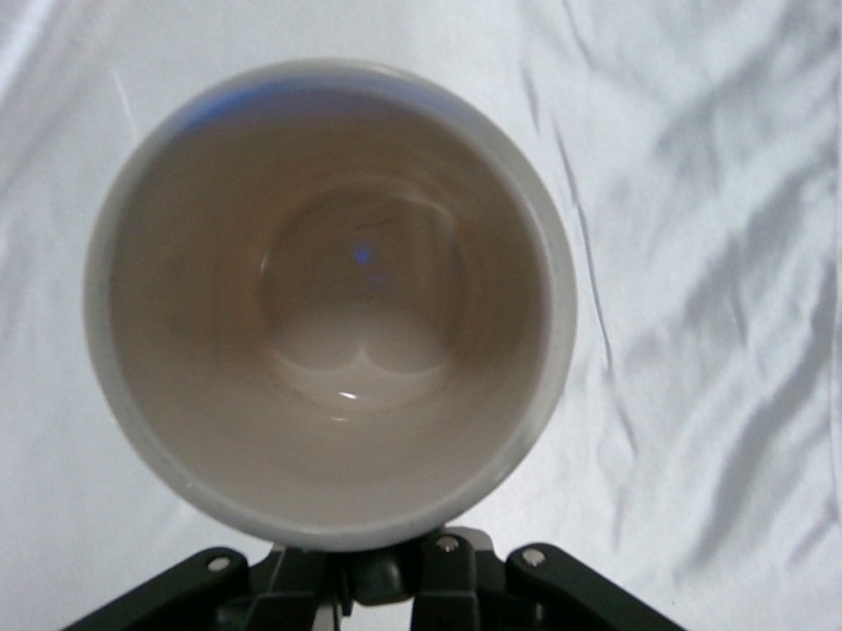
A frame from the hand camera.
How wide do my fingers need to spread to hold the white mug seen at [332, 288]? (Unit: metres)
0.112 metres
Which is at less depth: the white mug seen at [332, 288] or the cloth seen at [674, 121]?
The white mug
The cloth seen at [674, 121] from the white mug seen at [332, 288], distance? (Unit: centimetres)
22.0 centimetres
